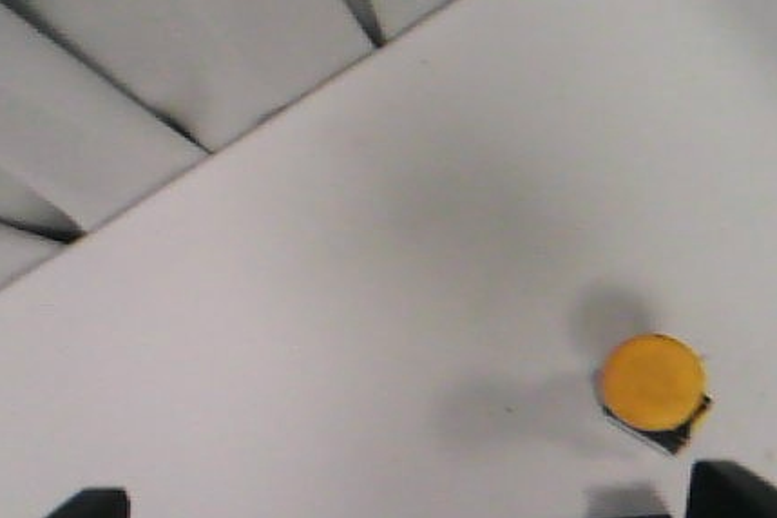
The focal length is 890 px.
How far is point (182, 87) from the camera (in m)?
0.465
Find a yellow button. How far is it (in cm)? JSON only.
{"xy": [654, 375], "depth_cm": 34.5}
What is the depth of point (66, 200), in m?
0.477
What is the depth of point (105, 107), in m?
0.429
